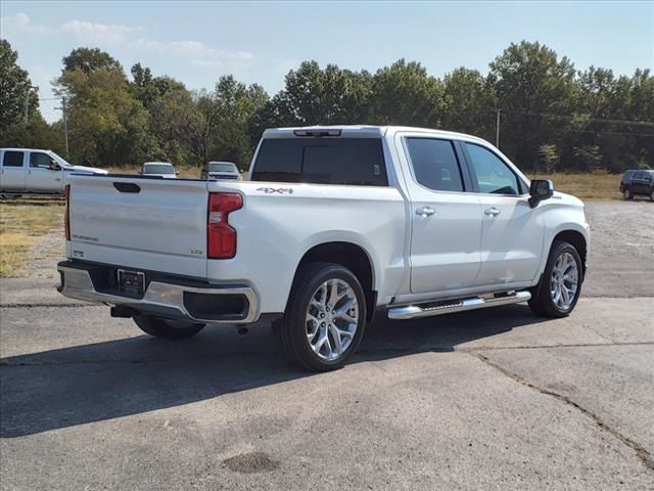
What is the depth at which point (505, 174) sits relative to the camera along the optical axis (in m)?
7.07

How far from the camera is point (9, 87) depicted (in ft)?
227

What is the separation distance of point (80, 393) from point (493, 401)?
119 inches

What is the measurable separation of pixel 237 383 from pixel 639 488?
9.42 ft

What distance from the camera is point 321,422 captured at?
429 cm

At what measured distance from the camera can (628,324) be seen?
7422 millimetres

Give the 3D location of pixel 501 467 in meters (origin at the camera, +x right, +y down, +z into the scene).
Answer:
(0.96, 1.23, 3.67)

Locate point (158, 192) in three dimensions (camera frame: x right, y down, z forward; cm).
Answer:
(-122, -38, 484)

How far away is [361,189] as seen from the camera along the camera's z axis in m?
5.44

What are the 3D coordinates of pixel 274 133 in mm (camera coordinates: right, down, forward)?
(-534, -1135, 6750)

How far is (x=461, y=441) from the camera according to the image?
158 inches

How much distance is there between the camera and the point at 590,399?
480 cm

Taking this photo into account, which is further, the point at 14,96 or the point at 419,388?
the point at 14,96

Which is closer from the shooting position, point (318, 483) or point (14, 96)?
point (318, 483)

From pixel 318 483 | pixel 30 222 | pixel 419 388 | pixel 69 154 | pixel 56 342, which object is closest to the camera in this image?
pixel 318 483

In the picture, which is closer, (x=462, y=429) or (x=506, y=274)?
(x=462, y=429)

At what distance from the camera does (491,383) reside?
203 inches

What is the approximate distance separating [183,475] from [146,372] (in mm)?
2011

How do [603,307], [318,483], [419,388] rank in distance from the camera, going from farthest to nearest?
1. [603,307]
2. [419,388]
3. [318,483]

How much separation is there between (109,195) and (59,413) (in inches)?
65.7

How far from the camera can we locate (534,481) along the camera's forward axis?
353 cm

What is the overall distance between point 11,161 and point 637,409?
80.6 feet

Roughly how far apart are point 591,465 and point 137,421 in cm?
279
